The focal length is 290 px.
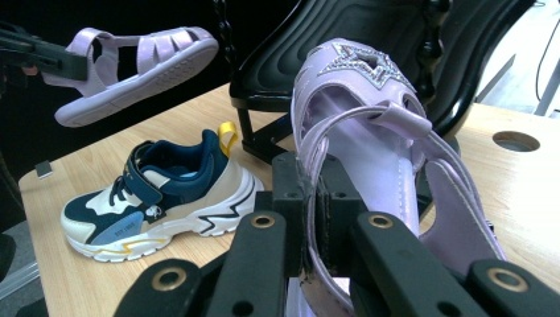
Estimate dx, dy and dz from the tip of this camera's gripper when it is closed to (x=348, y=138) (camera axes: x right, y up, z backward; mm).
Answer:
(24, 16, -23)

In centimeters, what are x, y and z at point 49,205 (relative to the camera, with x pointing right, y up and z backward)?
(-32.3, -6.7, -40.1)

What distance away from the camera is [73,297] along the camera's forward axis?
10.95 inches

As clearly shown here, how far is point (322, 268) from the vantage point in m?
0.081

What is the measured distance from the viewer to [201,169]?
27.8 cm

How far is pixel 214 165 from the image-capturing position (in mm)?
284

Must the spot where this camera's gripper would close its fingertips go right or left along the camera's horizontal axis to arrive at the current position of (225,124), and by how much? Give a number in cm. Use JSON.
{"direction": "left", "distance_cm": 6.3}

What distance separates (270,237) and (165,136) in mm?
495

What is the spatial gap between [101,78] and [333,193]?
0.951 ft

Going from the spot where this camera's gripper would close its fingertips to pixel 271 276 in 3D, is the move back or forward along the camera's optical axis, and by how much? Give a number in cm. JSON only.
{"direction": "back", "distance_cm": 5.9}

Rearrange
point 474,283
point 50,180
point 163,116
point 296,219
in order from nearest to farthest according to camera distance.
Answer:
1. point 474,283
2. point 296,219
3. point 50,180
4. point 163,116

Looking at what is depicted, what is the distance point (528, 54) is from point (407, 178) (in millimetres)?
2565

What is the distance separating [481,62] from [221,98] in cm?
48.1

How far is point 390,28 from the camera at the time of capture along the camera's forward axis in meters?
0.321

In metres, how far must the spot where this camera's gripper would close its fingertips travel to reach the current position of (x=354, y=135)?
0.038

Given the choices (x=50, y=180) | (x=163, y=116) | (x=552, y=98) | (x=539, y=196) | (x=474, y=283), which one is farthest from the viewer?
(x=552, y=98)

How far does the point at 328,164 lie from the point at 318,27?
0.333 metres

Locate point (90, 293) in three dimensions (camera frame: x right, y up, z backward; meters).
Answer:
(-0.185, -0.134, -0.279)

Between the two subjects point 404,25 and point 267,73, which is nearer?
point 404,25

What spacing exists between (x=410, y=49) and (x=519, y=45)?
8.155 feet

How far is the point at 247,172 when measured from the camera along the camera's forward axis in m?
0.331

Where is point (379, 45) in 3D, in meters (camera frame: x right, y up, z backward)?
(0.112, 0.125, -0.319)

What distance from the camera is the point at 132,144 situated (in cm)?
50.8

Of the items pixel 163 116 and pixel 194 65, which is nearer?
pixel 194 65

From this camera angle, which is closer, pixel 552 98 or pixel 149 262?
pixel 149 262

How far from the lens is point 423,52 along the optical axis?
0.186 meters

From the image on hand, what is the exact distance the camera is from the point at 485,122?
416 millimetres
